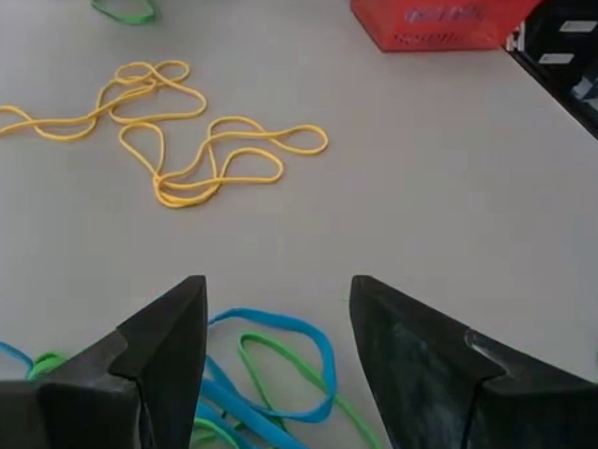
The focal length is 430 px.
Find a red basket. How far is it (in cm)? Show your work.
Pixel: (456, 20)
Endpoints: (357, 16), (526, 16)
Span in pixels = 526 - 357 = 169 px
Physical span ≈ 15.1 cm
Depth = focal length * physical span / span in pixels = 430 * 15.1 / 169 = 38.4 cm
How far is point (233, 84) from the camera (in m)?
0.339
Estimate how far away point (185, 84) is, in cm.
33.3
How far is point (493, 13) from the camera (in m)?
0.380
